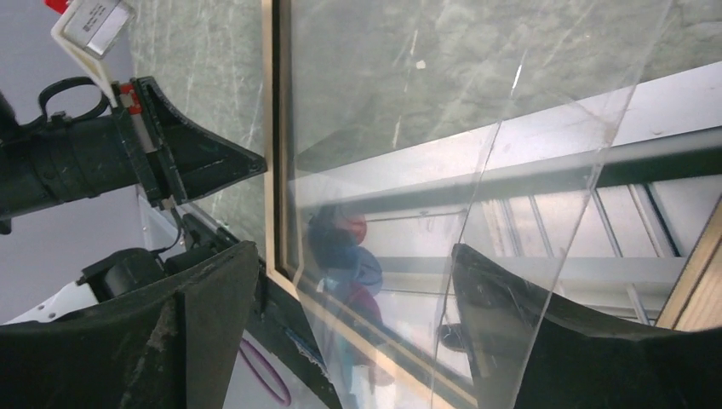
Of the spot at [324, 221] and the spot at [158, 176], which sits deeper in the scene? Tell me briefly.
Answer: My answer is the spot at [324, 221].
The spot at [478, 176] or the spot at [192, 207]: which one is farther away from the camera? Tell me briefly.
Answer: The spot at [192, 207] is farther.
Work out how far the spot at [295, 158] is from the camera's viewpoint. Give it in cm. Tell me briefly.
Answer: Close to 35.7 cm.
Which is further off, the spot at [425, 198] or the spot at [548, 354]? Tell me briefly.
Answer: That's the spot at [425, 198].
